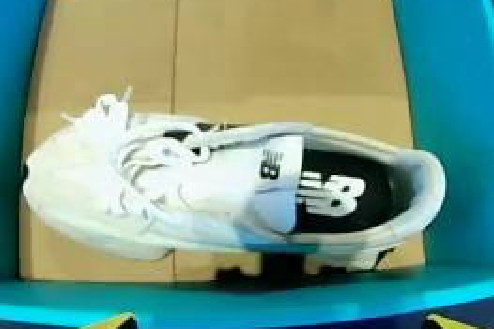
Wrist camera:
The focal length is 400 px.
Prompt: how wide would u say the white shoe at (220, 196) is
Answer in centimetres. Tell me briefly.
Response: 7.4 centimeters wide.

